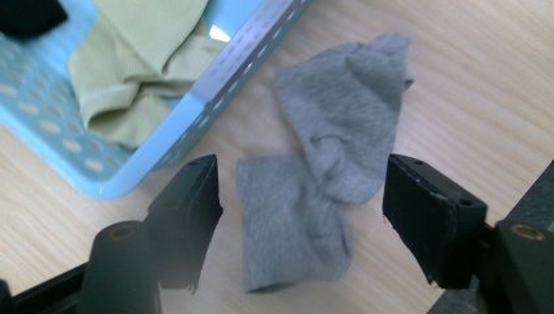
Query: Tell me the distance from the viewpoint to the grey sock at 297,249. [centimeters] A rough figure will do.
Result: 18
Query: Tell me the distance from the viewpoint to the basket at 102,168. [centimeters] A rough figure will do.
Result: 14
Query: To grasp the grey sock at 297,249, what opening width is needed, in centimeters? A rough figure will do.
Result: 7
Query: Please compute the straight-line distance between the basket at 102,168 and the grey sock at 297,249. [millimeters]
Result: 122
